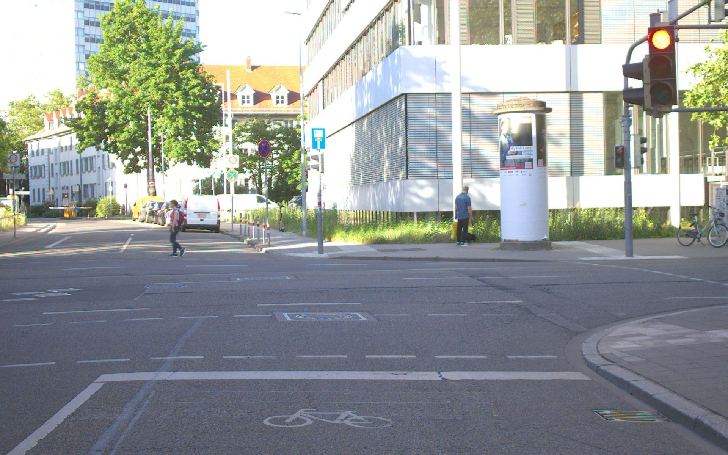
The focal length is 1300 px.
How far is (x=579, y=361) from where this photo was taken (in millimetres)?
12826

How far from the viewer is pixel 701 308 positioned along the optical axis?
18.0m

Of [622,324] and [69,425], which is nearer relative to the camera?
[69,425]

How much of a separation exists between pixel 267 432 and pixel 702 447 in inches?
114

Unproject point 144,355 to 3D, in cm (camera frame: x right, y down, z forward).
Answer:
(-216, 131, 1295)

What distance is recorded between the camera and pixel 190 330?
15.2 metres

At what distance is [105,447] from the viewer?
8152 millimetres

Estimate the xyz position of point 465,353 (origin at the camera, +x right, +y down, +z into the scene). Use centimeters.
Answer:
(105, 131, 1309)

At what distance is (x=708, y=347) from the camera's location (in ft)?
42.5

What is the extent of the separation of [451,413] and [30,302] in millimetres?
12074

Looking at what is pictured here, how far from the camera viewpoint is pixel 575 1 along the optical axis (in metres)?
52.2

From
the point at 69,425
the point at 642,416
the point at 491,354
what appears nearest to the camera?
the point at 69,425

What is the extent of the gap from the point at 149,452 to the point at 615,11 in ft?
138

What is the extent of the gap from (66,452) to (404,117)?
43.0m

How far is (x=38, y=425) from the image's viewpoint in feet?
29.8

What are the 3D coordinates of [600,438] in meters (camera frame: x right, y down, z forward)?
(1.59, 1.43, 8.69)

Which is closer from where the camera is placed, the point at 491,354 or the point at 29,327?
the point at 491,354

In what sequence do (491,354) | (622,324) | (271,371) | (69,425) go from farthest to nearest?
1. (622,324)
2. (491,354)
3. (271,371)
4. (69,425)

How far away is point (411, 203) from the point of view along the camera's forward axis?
158ft

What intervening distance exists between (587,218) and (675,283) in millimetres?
18158

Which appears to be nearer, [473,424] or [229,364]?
[473,424]

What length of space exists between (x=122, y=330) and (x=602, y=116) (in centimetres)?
3474

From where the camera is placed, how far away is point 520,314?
1733cm
